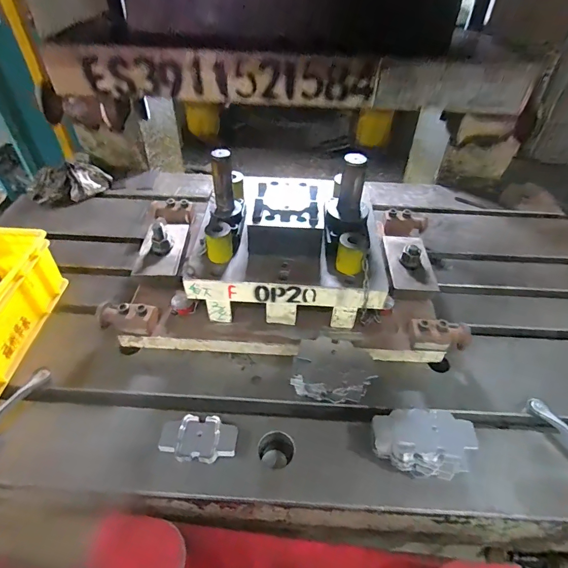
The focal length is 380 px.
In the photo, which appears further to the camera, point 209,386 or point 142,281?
point 142,281

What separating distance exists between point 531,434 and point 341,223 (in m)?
0.438

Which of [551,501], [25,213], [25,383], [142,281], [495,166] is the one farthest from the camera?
[495,166]

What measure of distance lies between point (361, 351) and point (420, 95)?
0.366 metres

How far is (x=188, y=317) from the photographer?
0.681 meters

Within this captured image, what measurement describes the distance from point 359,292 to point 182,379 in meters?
0.321

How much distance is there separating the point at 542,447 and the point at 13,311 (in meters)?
0.846

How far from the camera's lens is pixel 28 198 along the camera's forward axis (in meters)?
0.965

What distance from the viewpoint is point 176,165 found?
138.2cm

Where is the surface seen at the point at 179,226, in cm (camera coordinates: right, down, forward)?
(-21.5, -11.7, 78.5)

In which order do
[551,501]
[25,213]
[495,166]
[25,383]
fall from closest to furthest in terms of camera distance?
[551,501] → [25,383] → [25,213] → [495,166]

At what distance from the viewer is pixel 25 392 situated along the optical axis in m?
0.582

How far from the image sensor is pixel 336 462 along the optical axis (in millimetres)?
542

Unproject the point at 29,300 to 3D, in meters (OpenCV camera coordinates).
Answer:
(-0.439, 0.029, 0.660)

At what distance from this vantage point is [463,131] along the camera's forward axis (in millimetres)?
431

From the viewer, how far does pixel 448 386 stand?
0.625 m

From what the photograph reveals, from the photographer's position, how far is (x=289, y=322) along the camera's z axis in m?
0.649

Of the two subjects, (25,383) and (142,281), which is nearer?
(25,383)

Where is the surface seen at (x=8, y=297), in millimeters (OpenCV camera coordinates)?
(-439, 21, 610)

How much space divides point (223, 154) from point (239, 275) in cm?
19.5

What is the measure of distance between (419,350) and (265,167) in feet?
4.792

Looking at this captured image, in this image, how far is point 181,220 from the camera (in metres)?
0.857

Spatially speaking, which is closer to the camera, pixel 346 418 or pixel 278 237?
pixel 346 418
